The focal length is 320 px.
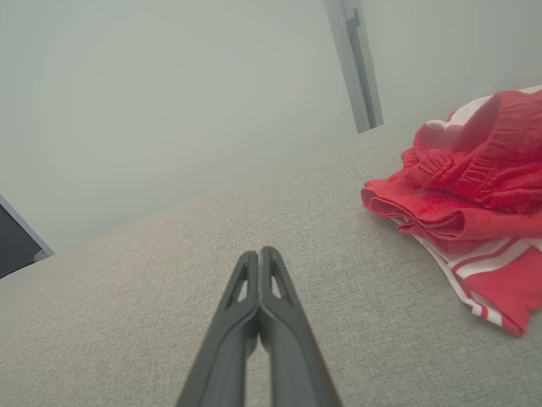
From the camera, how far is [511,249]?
0.216 metres

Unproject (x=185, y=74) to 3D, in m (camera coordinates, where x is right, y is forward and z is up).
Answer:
(-0.199, 0.753, 0.296)

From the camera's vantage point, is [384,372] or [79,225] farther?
[79,225]

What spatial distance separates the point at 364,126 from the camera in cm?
82.8

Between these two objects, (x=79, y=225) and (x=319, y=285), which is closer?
(x=319, y=285)

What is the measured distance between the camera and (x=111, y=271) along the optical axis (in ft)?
1.323

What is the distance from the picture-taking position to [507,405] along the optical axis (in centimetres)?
15.8

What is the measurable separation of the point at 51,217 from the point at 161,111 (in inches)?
19.20

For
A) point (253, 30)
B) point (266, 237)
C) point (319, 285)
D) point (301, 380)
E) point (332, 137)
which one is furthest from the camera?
point (332, 137)

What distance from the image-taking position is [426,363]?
0.186 m

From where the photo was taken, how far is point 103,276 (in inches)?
15.71

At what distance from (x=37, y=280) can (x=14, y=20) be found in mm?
586

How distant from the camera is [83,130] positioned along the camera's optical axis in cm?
79.9

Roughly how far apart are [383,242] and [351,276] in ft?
0.145

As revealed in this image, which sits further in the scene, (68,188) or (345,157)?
(68,188)

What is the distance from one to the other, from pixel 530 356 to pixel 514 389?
22 millimetres

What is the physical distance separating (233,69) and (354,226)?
58.3 cm

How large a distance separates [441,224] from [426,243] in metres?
0.041

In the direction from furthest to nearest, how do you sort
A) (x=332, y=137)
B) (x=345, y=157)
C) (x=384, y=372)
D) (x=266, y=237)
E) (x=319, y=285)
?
1. (x=332, y=137)
2. (x=345, y=157)
3. (x=266, y=237)
4. (x=319, y=285)
5. (x=384, y=372)

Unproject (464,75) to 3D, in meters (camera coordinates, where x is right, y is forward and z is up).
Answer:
(0.454, 0.784, 0.299)

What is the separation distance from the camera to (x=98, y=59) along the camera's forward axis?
728 millimetres

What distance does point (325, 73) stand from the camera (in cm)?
76.7

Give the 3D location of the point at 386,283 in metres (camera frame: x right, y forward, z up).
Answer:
(0.086, 0.237, -0.060)
